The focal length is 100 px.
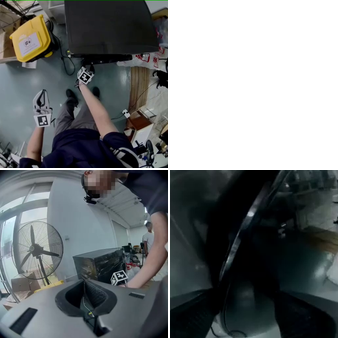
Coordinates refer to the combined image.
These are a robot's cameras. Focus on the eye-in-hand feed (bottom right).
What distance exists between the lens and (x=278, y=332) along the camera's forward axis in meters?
0.533

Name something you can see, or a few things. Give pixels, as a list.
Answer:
- door (254,223)

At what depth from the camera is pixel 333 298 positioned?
0.582 m

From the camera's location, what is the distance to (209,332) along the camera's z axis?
565 millimetres

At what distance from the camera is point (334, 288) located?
23.99 inches
